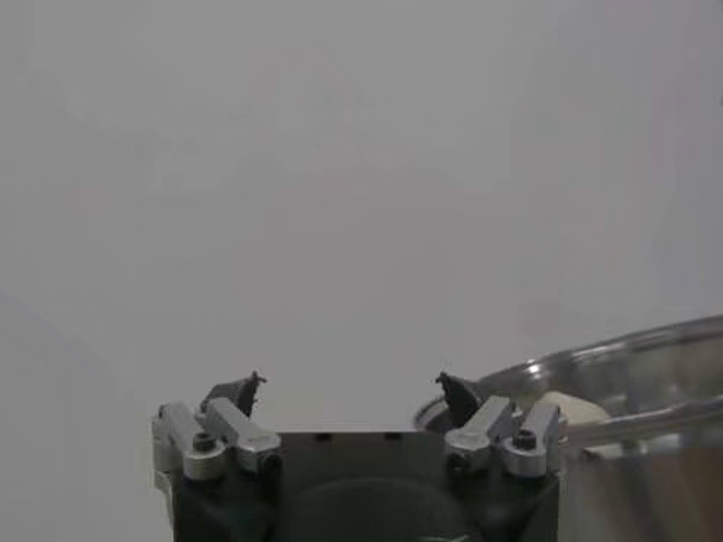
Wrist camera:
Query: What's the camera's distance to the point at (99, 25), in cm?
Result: Approximately 54.4 cm
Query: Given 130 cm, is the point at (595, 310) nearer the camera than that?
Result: Yes
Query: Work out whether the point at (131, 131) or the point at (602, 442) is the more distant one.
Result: The point at (131, 131)
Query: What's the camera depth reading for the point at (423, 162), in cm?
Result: Approximately 62.2 cm
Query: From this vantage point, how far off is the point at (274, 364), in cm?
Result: Approximately 56.2 cm
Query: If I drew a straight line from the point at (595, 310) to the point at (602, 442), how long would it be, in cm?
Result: Approximately 48.5 cm
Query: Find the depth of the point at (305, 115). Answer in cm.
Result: Approximately 59.3 cm
